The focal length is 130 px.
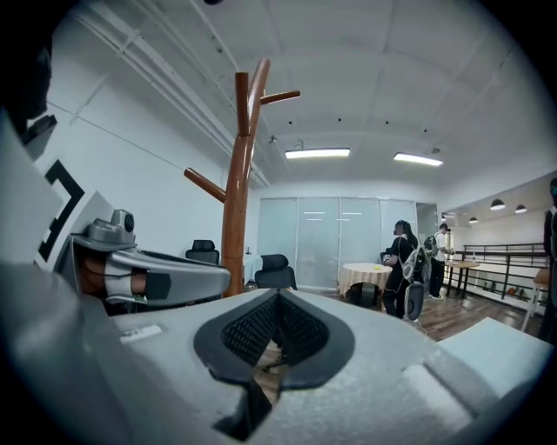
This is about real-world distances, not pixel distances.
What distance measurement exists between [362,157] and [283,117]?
2372 millimetres

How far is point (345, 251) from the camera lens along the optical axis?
9.980 feet

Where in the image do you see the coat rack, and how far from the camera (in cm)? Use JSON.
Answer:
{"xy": [237, 201], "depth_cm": 17.2}

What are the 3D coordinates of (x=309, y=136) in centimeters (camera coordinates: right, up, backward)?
(66.0, 201.8, -268.9)

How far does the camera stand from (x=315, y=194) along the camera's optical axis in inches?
135.30

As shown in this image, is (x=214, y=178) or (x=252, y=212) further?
(x=252, y=212)

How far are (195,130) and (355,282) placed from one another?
12.635ft

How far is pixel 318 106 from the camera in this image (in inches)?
79.27

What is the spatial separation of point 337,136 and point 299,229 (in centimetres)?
246.7

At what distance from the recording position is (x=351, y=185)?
10.626 ft

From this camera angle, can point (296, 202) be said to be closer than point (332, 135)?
No

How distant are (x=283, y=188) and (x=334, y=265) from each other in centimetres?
249.7

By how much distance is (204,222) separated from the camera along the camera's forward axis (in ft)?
7.014

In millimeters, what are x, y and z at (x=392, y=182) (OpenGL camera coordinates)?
(3136, 1177, -2966)

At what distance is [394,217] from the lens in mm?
2852

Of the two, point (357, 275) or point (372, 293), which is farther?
point (372, 293)

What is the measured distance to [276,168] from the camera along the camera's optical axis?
3.779 metres

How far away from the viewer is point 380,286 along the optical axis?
1.865 metres
